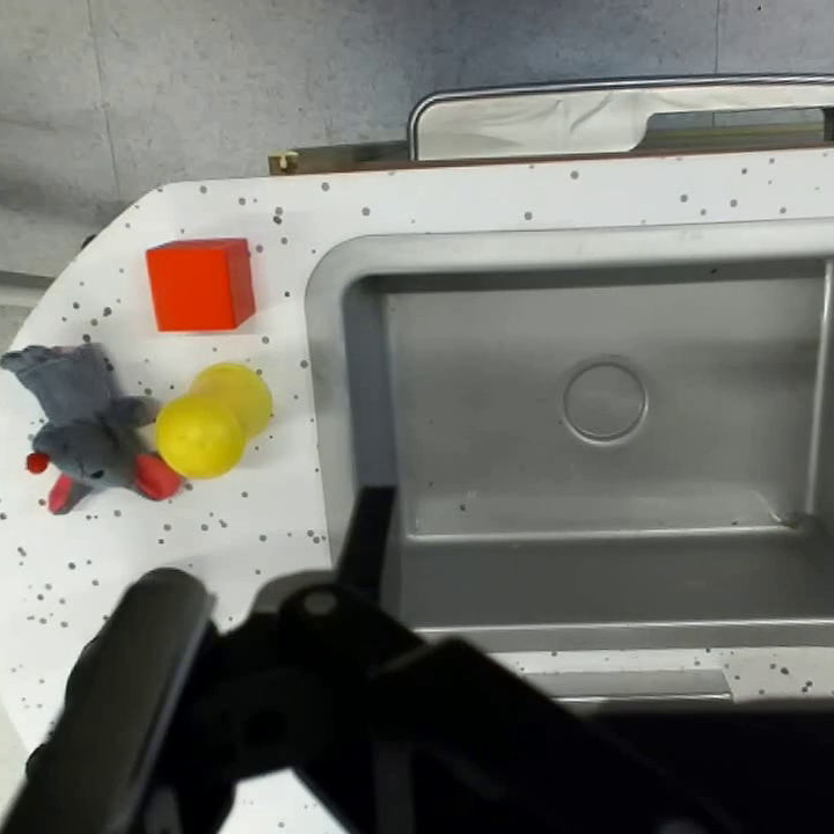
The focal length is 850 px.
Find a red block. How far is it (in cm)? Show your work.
Position in the image: (200, 284)
Endpoints: (151, 291), (251, 282)
Apparent size = √((251 - 151)² + (291 - 282)²) = 100 px
Real size ≈ 3.6 cm
Distance from the camera = focal length × real size / apparent size = 850 × 3.6 / 100 = 30.6 cm
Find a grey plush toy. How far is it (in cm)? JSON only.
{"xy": [83, 430], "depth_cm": 32.4}
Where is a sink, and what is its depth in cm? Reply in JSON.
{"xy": [607, 633], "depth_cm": 37.6}
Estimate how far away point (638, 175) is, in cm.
31.6
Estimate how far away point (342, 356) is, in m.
0.340
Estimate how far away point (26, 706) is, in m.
0.396
